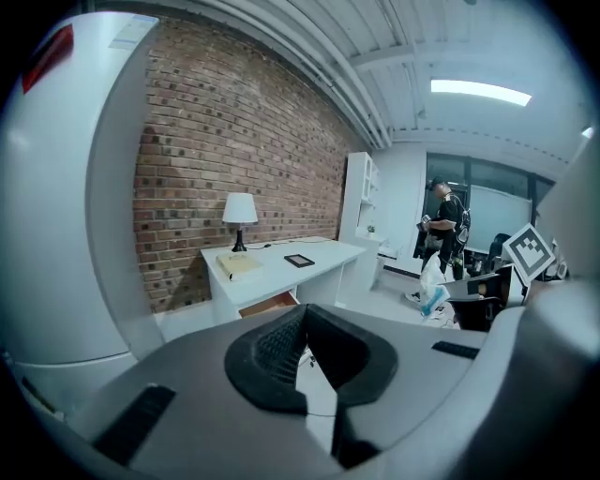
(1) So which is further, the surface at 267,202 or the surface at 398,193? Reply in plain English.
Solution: That would be the surface at 398,193.
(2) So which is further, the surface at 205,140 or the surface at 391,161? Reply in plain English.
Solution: That would be the surface at 391,161.
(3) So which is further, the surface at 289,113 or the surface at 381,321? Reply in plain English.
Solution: That would be the surface at 289,113.
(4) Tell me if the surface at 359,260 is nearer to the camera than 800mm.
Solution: no
